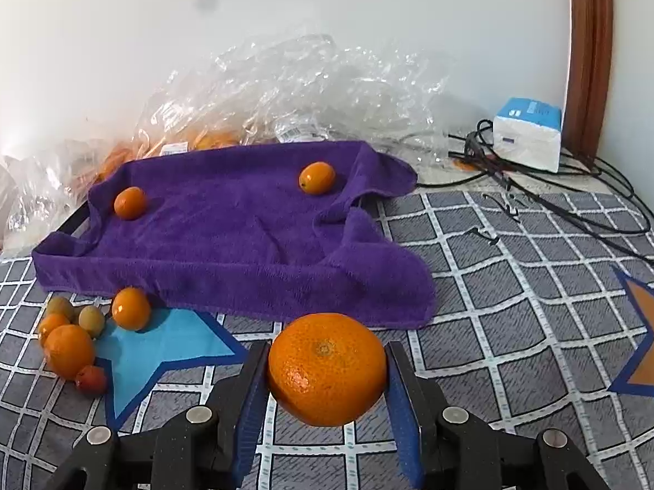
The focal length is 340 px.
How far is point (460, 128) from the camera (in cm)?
46.9
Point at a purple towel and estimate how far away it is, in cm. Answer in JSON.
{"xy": [238, 241], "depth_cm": 28.3}
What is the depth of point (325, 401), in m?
0.093
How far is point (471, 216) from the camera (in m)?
0.274
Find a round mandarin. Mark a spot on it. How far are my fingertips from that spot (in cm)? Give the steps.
Where the fingertips would meet: pixel (330, 357), depth: about 12.9 cm
Round mandarin: pixel (326, 369), depth: about 9.6 cm
Forward = object depth - fingertip depth = 9.6 - 12.9 = -3.3 cm
Right of the fingertips: about -0.1 cm
Down from the fingertips: about -0.6 cm
Total distance = sqrt(forward^2 + right^2 + down^2) = sqrt((-3.3)^2 + (-0.1)^2 + (-0.6)^2) = 3.4 cm
